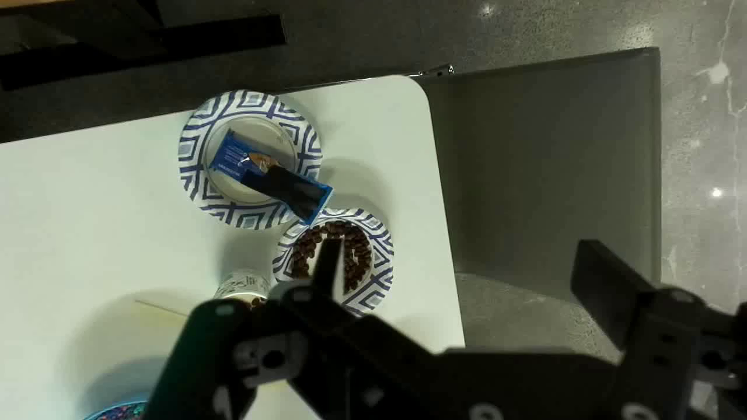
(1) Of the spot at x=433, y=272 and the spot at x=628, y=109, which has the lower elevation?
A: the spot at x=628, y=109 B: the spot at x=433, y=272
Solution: B
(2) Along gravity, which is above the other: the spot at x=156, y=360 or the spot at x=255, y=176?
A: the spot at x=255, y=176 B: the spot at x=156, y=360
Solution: A
